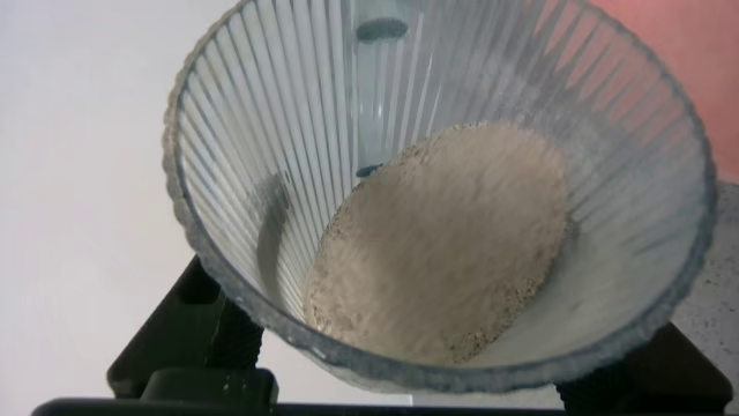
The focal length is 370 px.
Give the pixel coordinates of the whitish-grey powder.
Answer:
(445, 242)

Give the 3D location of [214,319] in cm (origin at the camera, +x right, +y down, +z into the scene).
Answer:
(-3.0, 2.3, 7.5)

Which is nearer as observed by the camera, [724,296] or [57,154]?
[724,296]

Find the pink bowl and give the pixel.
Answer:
(681, 28)

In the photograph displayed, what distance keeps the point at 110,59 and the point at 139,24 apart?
41 mm

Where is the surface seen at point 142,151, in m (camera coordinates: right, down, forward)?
(-0.203, -0.050, 0.342)

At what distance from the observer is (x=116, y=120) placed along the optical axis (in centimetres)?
33.8

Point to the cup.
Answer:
(266,138)

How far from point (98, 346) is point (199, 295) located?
34.5 cm

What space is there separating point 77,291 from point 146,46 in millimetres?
231

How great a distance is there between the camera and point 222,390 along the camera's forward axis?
2.37 inches

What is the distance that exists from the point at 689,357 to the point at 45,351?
1.457ft

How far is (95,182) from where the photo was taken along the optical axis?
0.336 m

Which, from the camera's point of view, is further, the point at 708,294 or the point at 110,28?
the point at 110,28

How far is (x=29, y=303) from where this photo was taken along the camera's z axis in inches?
12.93

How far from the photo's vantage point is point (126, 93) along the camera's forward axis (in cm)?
33.9

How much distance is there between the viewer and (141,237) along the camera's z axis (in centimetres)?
34.1

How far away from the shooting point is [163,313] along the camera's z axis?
7.5 cm

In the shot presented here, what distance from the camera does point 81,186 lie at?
0.334m

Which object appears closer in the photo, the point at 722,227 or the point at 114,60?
the point at 722,227
